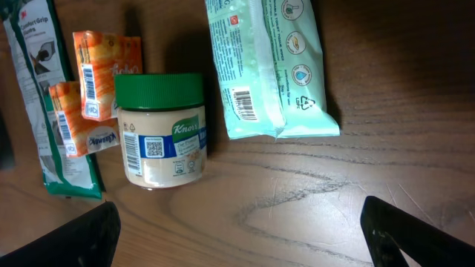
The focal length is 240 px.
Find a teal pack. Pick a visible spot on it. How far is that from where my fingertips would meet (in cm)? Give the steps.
Where the fingertips would meet: at (234, 220), depth ≈ 9.5 cm
Teal pack: at (268, 55), depth ≈ 15.1 cm
Ahead = object depth − fingertip depth = 15.1 − 9.5 = 5.6 cm
Right of the fingertips ≈ 2.1 cm
Down from the fingertips ≈ -8.3 cm
Distance = √(ahead² + right² + down²) = √(5.6² + 2.1² + (-8.3)²) = 10.2 cm
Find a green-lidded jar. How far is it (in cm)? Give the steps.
Pixel: (160, 99)
Edges: (157, 74), (166, 187)
Apparent size = √((166 − 157)² + (187 − 74)²) = 113 px
Real size ≈ 8.0 cm
Distance from the camera = focal length × real size / apparent size = 240 × 8.0 / 113 = 17.0 cm
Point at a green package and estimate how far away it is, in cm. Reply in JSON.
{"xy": [28, 15], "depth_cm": 29.7}
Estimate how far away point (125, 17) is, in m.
0.23
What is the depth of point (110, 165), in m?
0.30
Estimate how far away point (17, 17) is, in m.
0.31
